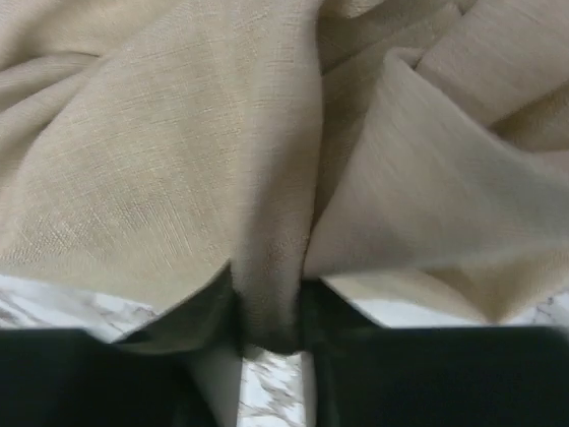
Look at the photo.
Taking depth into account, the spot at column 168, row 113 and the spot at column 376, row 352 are 12.6 centimeters apart.
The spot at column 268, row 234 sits 11.7 centimeters from the camera.
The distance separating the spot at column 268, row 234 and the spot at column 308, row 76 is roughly 4.8 centimeters.
